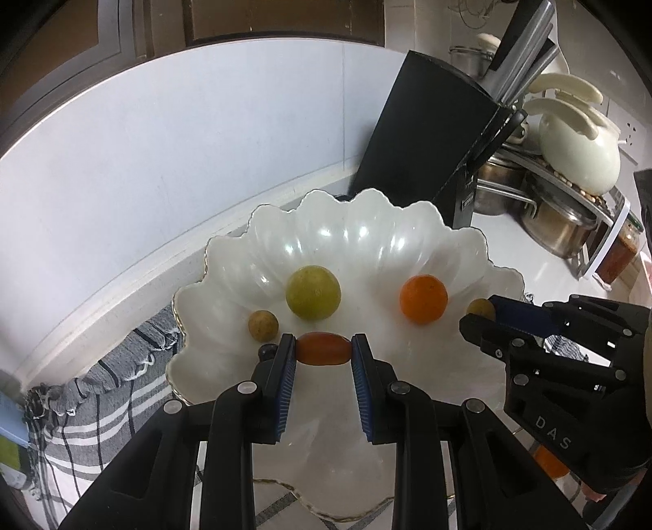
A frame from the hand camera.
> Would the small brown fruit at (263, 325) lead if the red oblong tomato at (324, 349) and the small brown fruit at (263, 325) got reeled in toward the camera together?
No.
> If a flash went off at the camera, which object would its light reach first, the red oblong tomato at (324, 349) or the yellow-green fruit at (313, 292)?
The red oblong tomato.
